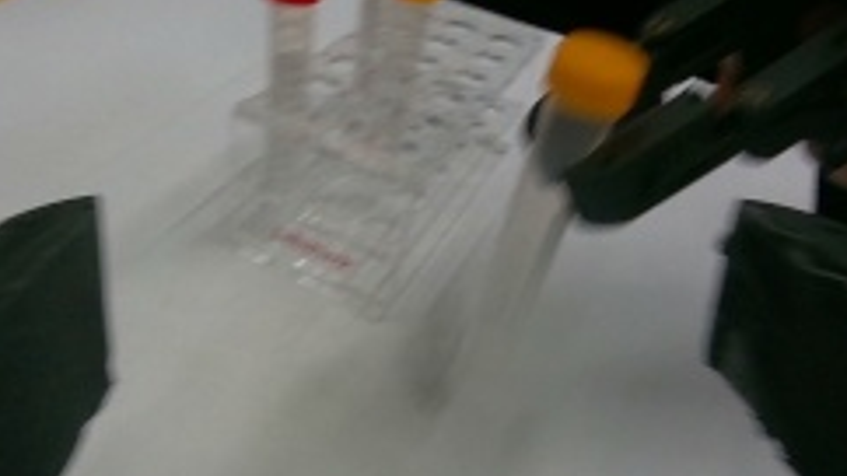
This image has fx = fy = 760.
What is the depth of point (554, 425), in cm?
28.4
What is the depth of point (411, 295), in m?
0.329
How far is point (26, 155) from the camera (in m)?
0.372
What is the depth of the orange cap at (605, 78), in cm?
17.3
